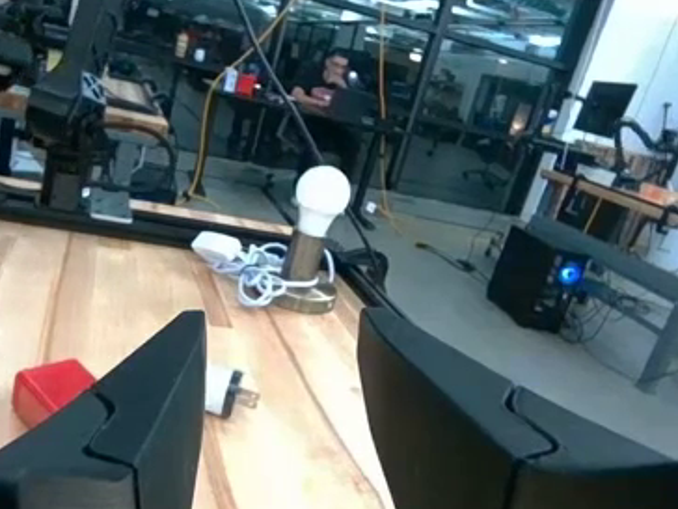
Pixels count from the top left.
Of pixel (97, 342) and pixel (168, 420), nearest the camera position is pixel (168, 420).
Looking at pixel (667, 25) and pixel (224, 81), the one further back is pixel (667, 25).
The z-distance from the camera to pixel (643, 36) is 4.52 metres.
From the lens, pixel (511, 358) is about 2.82 metres away.
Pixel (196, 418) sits 0.09 metres from the camera.
